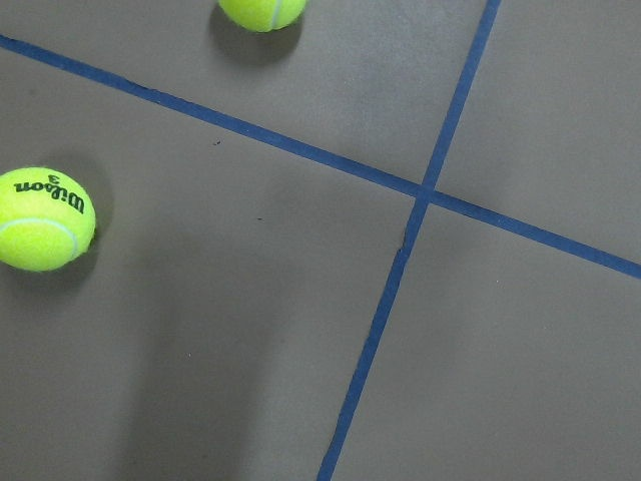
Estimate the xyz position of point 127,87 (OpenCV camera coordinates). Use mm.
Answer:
(-146, -114, 347)

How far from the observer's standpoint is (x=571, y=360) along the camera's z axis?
0.344 meters

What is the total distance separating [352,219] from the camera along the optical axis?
346 mm

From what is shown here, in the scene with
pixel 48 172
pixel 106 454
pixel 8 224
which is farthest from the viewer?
pixel 106 454

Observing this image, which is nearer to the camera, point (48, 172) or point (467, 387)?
point (48, 172)

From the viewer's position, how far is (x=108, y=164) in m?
0.346

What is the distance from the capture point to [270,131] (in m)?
0.347

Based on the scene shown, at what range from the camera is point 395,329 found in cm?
34.3

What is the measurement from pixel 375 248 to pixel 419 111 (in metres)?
0.108

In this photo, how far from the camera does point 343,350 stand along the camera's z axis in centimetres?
34.2

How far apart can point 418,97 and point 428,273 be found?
13.2 centimetres

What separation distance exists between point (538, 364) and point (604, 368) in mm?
50

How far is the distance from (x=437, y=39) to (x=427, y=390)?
0.264 metres

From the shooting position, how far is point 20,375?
33.9 centimetres

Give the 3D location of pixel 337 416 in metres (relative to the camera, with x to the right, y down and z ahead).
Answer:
(0.011, 0.130, 0.340)

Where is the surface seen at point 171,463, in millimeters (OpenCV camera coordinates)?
(-109, 164, 337)

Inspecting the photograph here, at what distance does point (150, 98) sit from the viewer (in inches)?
13.66

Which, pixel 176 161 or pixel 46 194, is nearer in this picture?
pixel 46 194

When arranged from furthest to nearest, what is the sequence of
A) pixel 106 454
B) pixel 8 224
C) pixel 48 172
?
1. pixel 106 454
2. pixel 48 172
3. pixel 8 224

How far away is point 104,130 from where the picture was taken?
13.64 inches

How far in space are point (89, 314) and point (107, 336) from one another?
21 millimetres

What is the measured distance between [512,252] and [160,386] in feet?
0.914
